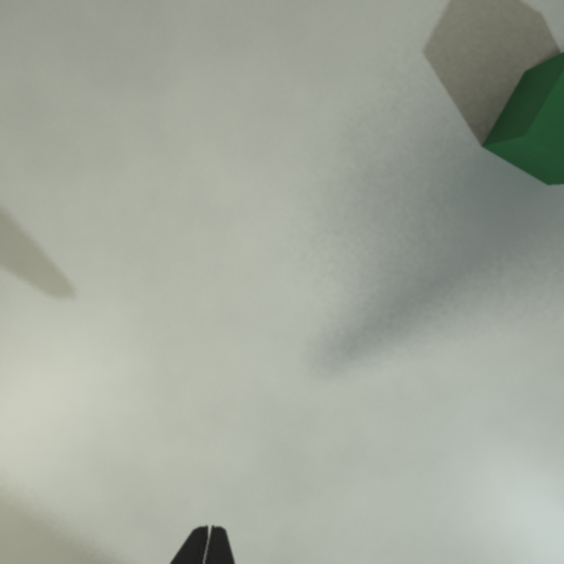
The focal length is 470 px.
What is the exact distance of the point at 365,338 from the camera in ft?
0.666

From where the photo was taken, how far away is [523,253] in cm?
19.9

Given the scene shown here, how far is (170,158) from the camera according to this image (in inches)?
7.39

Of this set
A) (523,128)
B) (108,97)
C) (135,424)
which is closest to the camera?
(523,128)

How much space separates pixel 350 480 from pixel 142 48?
0.201 m

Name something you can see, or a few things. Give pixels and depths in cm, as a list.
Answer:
- block (534, 124): 15.8 cm

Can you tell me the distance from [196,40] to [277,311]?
0.364 feet

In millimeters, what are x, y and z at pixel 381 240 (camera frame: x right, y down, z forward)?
(41, -17, 196)

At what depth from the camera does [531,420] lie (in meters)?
0.212

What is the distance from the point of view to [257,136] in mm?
187

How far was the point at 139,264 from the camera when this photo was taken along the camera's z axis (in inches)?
7.65

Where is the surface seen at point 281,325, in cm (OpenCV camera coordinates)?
(0.0, 1.9, 20.1)

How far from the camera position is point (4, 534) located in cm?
21.3

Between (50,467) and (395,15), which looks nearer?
(395,15)

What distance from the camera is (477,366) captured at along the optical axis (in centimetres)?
20.7

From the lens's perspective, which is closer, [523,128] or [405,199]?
[523,128]

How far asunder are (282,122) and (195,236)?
57 millimetres

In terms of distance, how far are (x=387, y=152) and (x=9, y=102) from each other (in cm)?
14.9
